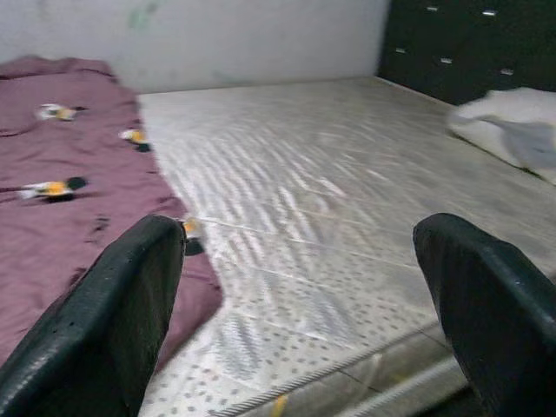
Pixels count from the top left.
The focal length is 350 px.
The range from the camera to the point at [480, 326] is 7.4 cm.
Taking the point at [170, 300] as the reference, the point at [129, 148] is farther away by 85.5 cm.
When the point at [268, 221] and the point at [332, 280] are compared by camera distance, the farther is the point at [268, 221].
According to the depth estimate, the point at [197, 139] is 106.7 cm from the camera.
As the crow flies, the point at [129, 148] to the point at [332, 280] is 65.8 cm.
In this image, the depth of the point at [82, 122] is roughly 105.0 cm.
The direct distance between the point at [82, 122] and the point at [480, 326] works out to 118.9 cm.
